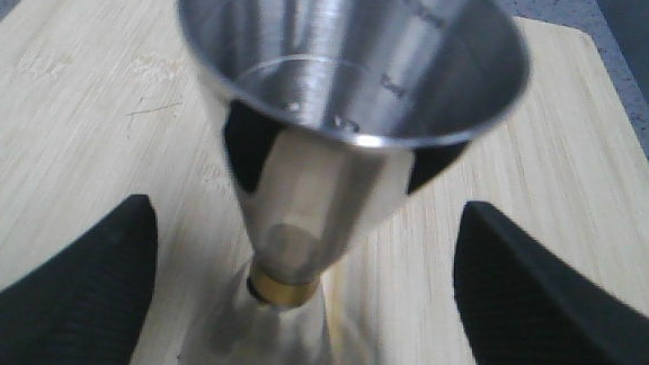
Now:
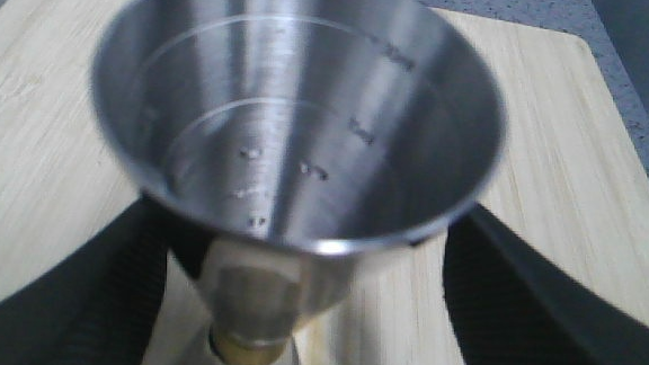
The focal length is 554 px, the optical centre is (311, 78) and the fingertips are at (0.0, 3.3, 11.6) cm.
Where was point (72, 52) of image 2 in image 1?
[99, 34]
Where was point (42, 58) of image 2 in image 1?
[70, 39]
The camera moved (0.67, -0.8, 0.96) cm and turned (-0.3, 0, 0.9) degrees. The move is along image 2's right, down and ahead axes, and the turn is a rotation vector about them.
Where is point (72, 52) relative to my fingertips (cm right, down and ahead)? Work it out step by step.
In image 1: (99, 34)
Lens distortion: small
Corrected for the turn = (99, 34) rotated by (0.3, 0, -0.9) degrees = (98, 34)
Shift in x = 98 − 72 = 26 px
Pixels from centre = 98 − 311 = -213 px
Depth = (focal length × move right − pixels from centre × move ahead) / shift = (554 × 0.67 − (-213) × 0.96) / 26 = (371.18 − (-204.48)) / 26 = 575.66 / 26 = 22.1 cm
Right of the camera = (x − centre x) × depth / focal length = (72 − 311) × 22.1 / 554 = -9.5 cm
Down from the camera = (y − centre y) × depth / focal length = (52 − 78) × 22.1 / 554 = -1.0 cm
Offset = (right, down, depth) − fingertips = (-9.5, -1.0, 22.1) − (0.0, 3.3, 11.6) = (-9.5, -4.3, 10.5) cm
If I closed now, would that point be between the fingertips? no
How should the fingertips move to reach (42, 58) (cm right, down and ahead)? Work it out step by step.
In image 1: (70, 39)
Lens distortion: small
Corrected for the turn = (70, 39) rotated by (0.3, 0, -0.9) degrees = (69, 40)
Shift in x = 69 − 42 = 27 px
Pixels from centre = 69 − 311 = -242 px
Depth = (focal length × move right − pixels from centre × move ahead) / shift = (554 × 0.67 − (-242) × 0.96) / 27 = (371.18 − (-232.32)) / 27 = 603.5 / 27 = 22.4 cm
Right of the camera = (x − centre x) × depth / focal length = (42 − 311) × 22.4 / 554 = -10.9 cm
Down from the camera = (y − centre y) × depth / focal length = (58 − 78) × 22.4 / 554 = -0.8 cm
Offset = (right, down, depth) − fingertips = (-10.9, -0.8, 22.4) − (0.0, 3.3, 11.6) = (-10.9, -4.1, 10.8) cm
If I closed now, would that point be between the fingertips? no
